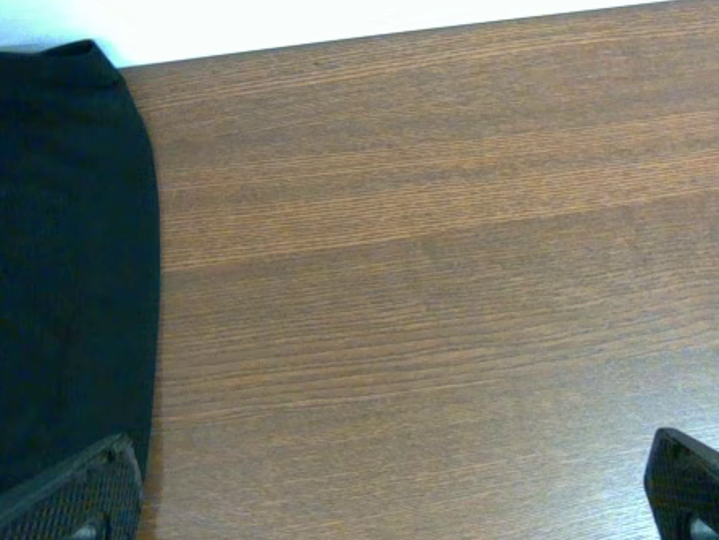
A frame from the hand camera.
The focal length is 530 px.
[request] Tell me the along-axis distance from the gripper's tips to the black garment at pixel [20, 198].
A. 26 centimeters B. 13 centimeters C. 52 centimeters D. 104 centimeters
[reply] A.
[request] How far do the fingertips need to slide left or right to match up with the black garment?
A. right: 25 centimeters B. left: 25 centimeters
[reply] B.
